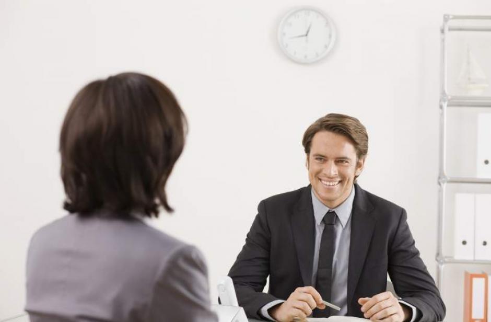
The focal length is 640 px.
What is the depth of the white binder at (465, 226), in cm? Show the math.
Endpoints: (464, 193), (463, 259)
Actual size: about 35.1 cm
Size in pixels = sqrt((464 - 463)^2 + (259 - 193)^2) = 66 px
Distance = focal length * actual size / size in pixels = 640 * 35.1 / 66 = 340.4 cm
